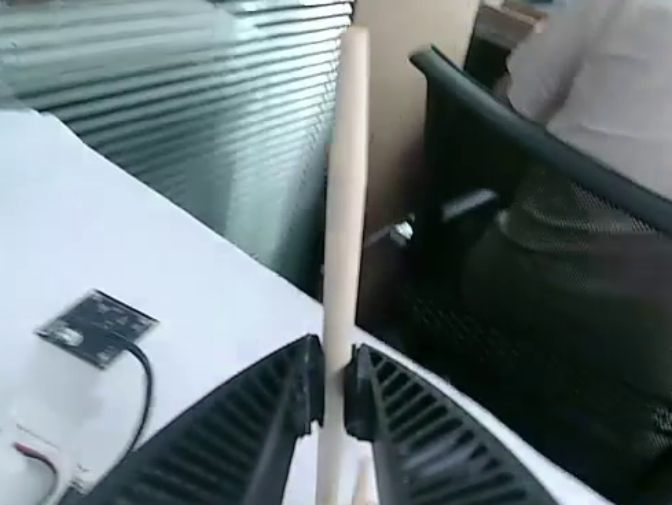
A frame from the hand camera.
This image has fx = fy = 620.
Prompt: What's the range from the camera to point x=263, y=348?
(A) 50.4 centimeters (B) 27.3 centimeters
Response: (A)

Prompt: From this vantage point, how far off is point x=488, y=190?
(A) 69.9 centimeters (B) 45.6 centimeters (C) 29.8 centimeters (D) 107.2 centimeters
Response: (A)

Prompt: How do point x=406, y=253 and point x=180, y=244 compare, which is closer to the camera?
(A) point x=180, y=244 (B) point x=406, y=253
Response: (A)

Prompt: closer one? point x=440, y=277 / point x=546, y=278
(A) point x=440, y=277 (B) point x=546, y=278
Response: (B)

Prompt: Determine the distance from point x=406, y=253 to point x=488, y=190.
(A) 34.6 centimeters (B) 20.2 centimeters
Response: (B)

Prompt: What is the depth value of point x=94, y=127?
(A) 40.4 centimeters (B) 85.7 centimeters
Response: (B)

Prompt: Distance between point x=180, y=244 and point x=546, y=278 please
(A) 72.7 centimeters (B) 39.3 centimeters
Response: (B)

